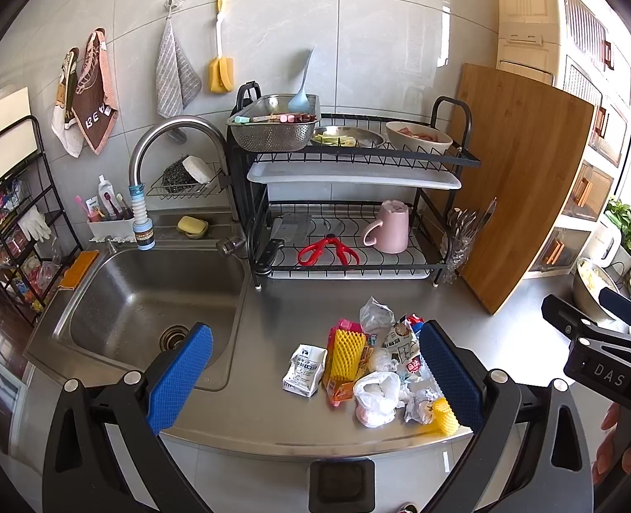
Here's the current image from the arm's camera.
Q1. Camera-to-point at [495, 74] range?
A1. 33.0 cm.

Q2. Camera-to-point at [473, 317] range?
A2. 47.7 cm.

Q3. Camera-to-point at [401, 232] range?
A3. 54.7 cm.

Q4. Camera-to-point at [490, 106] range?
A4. 38.0 cm.

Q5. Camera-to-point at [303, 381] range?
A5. 36.7 cm.

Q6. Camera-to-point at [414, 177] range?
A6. 38.3 cm.

